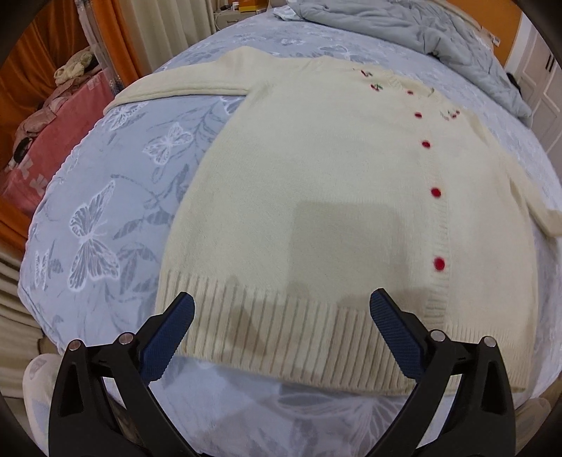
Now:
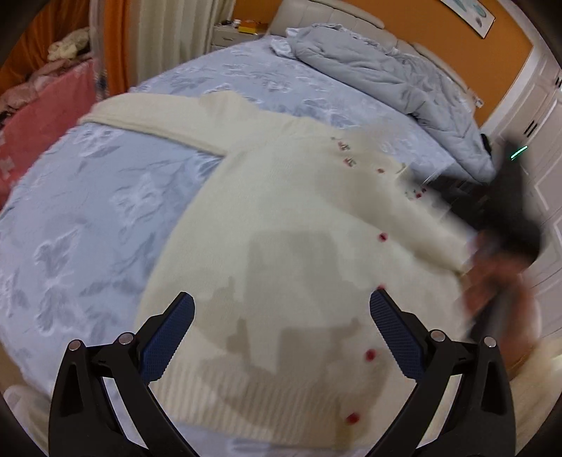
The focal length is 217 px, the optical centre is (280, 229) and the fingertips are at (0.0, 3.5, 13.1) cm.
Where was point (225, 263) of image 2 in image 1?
[259, 174]
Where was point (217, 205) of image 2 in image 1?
[246, 127]
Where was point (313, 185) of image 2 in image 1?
[340, 107]
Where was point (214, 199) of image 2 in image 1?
[243, 123]
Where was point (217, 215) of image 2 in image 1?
[248, 135]
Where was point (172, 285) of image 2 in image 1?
[206, 204]
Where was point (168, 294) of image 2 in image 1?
[203, 213]
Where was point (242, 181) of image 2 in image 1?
[269, 107]
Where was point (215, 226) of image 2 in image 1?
[246, 144]
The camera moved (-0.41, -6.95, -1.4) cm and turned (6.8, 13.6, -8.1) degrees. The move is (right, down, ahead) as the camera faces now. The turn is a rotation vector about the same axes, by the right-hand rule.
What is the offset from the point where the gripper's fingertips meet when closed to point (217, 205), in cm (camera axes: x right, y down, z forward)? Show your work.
Same point in image 1: (246, 127)
Lens distortion: too large to triangulate
Estimated depth ≈ 23.9 cm
Right of the camera ≈ -7.2 cm
Down from the camera ≈ -2.7 cm
Offset = (right, down, depth) - fingertips = (-7.2, -2.7, 23.9) - (0.0, 3.5, 13.1) = (-7.2, -6.2, 10.8) cm
Would closing now pinch that exact spot? no
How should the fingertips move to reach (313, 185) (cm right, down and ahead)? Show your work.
Same point in image 1: (340, 107)
Lens distortion: too large to triangulate
Estimated depth ≈ 30.9 cm
Right of the camera ≈ 4.9 cm
Down from the camera ≈ -6.4 cm
Offset = (right, down, depth) - fingertips = (4.9, -6.4, 30.9) - (0.0, 3.5, 13.1) = (4.9, -9.9, 17.8) cm
Would closing now pinch that exact spot? no
